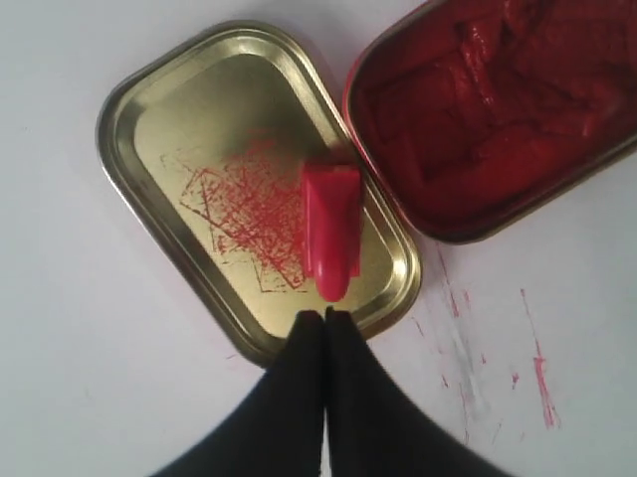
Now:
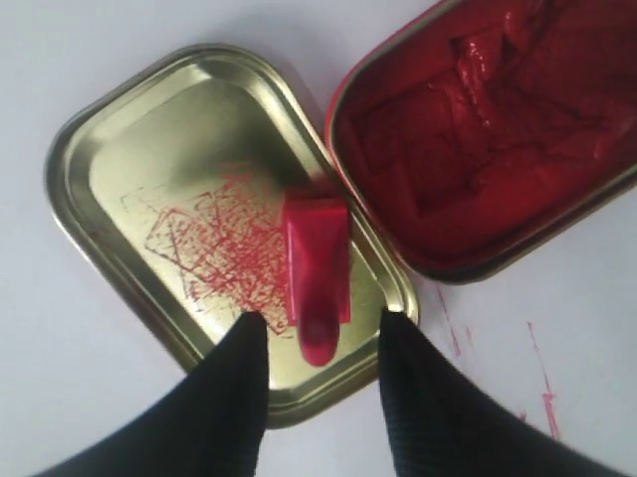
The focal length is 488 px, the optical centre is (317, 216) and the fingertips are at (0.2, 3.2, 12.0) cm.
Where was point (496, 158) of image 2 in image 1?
[494, 133]
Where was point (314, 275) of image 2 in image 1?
[329, 233]
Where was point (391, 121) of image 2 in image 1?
[401, 96]
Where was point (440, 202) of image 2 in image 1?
[443, 171]
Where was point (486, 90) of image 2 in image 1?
[486, 71]
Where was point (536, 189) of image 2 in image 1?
[531, 162]
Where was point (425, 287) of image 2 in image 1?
[428, 251]
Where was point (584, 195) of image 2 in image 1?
[574, 168]
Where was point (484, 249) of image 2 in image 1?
[482, 215]
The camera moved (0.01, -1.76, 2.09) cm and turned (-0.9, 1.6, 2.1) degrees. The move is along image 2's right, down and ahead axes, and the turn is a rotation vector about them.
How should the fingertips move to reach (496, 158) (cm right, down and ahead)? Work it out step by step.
In image 1: (494, 133)
Lens distortion: small
With the camera's turn undone = (494, 133) rotated by (0.9, -1.6, -2.1) degrees = (476, 120)
Shift in y = 120 - 158 = -38 px
Pixels from centre = 120 - 216 = -96 px
Depth = (focal length × move down - pixels from centre × move ahead) / shift = (488 × (-1.76) - (-96) × 2.09) / (-38) = (-858.88 - (-200.64)) / (-38) = -658.24 / (-38) = 17.3 cm
Right of the camera = (x - centre x) × depth / focal length = (496 - 317) × 17.3 / 488 = 6.3 cm
Down from the camera = (y - centre y) × depth / focal length = (158 - 216) × 17.3 / 488 = -2.1 cm
From the fingertips = (right, down, depth) - fingertips = (6.3, -2.1, 17.3) - (0.2, 3.2, 12.0) = (6.1, -5.3, 5.3) cm
Between the fingers? no
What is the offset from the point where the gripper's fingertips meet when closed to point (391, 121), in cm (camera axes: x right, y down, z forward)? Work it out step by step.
In image 1: (401, 96)
Lens distortion: small
With the camera's turn undone = (401, 96) rotated by (0.9, -1.6, -2.1) degrees = (383, 86)
Shift in y = 86 - 121 = -35 px
Pixels from centre = 86 - 216 = -130 px
Depth = (focal length × move down - pixels from centre × move ahead) / shift = (488 × (-1.76) - (-130) × 2.09) / (-35) = (-858.88 - (-271.7)) / (-35) = -587.18 / (-35) = 16.8 cm
Right of the camera = (x - centre x) × depth / focal length = (391 - 317) × 16.8 / 488 = 2.5 cm
Down from the camera = (y - centre y) × depth / focal length = (121 - 216) × 16.8 / 488 = -3.3 cm
From the fingertips = (right, down, depth) - fingertips = (2.5, -3.3, 16.8) - (0.2, 3.2, 12.0) = (2.3, -6.5, 4.8) cm
Between the fingers? no
